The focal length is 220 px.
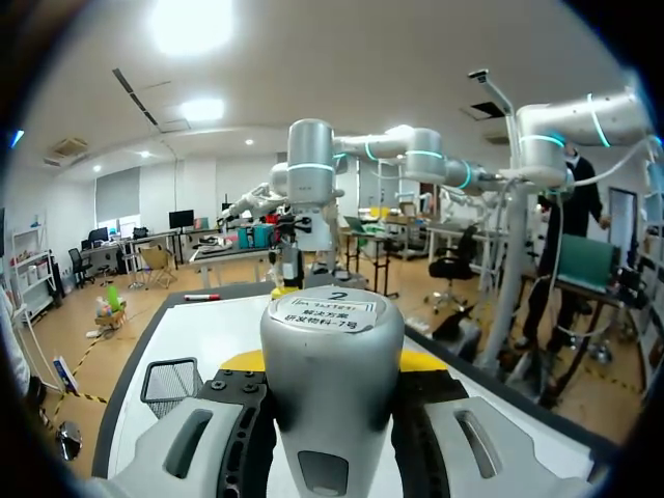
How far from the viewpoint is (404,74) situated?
1.783 meters

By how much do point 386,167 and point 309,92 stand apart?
3195 mm

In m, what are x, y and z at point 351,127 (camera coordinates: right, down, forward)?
(0.260, -2.469, 3.657)

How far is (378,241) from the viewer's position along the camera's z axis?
239.0 centimetres

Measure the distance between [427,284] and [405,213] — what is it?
187.9 centimetres

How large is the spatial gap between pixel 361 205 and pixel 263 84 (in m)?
3.617

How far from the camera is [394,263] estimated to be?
4.074 metres

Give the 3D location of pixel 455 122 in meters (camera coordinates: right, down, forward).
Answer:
(2.035, -2.304, 2.856)

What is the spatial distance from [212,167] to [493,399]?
5.488 meters

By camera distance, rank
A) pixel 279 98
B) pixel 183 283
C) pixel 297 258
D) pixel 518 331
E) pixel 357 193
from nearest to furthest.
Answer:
pixel 297 258 < pixel 518 331 < pixel 279 98 < pixel 183 283 < pixel 357 193

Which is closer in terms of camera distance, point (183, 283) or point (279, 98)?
point (279, 98)

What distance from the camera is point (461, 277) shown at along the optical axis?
1966mm

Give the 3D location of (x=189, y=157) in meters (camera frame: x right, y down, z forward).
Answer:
(-3.390, -2.285, 3.809)

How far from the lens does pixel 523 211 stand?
65.9cm

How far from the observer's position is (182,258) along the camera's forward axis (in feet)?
13.404

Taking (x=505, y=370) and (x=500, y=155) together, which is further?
(x=500, y=155)

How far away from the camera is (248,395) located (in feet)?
0.202

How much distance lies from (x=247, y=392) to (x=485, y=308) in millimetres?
2652

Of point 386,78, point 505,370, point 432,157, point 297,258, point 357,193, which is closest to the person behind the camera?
point 297,258

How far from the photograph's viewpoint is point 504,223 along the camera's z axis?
3781mm

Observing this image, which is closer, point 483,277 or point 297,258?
point 297,258

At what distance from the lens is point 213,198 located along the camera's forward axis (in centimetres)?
428.9

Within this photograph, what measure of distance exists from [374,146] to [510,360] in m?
1.367
